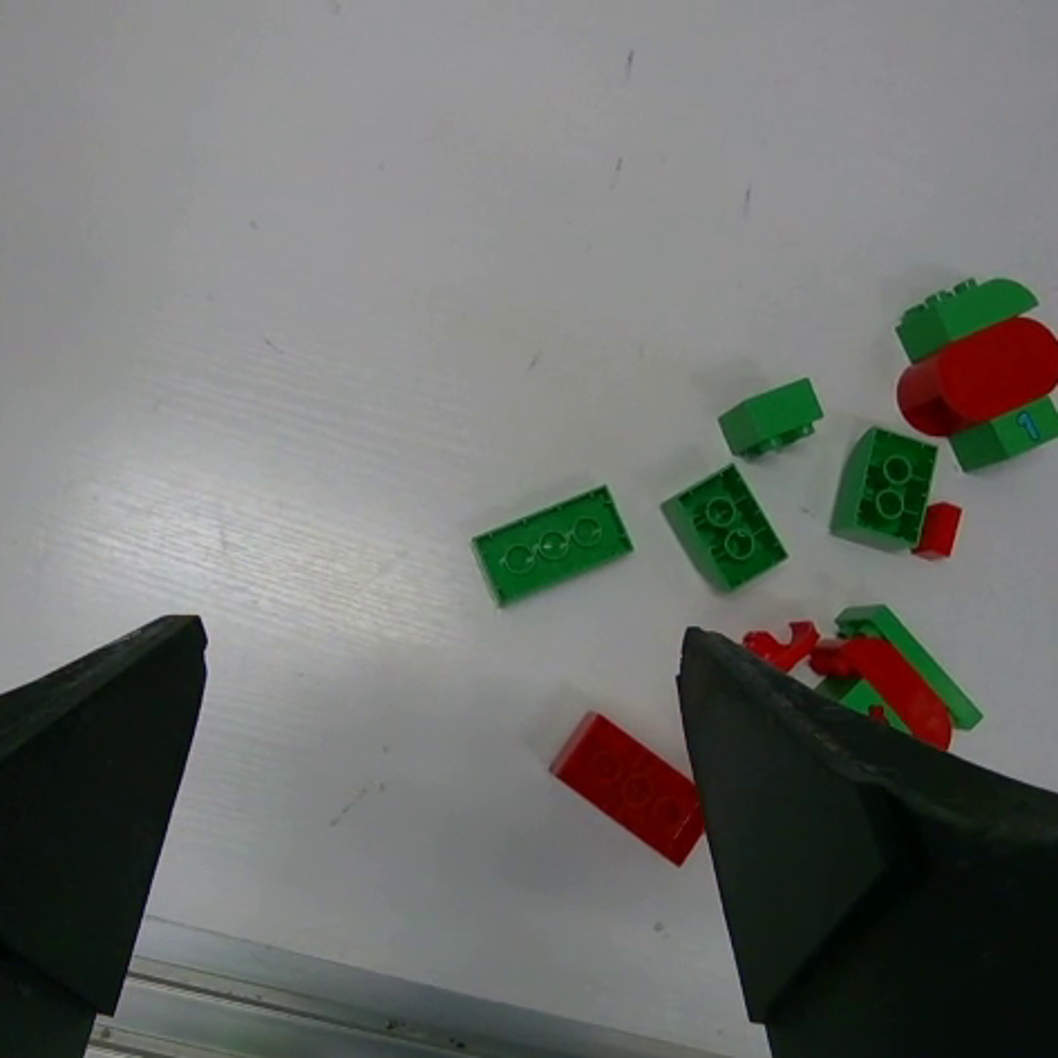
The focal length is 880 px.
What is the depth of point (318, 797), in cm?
36.5
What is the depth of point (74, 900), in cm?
10.3
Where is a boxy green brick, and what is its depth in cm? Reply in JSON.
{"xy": [1005, 437], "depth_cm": 38.2}
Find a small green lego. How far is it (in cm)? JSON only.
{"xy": [772, 419], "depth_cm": 37.2}
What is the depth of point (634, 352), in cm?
40.2
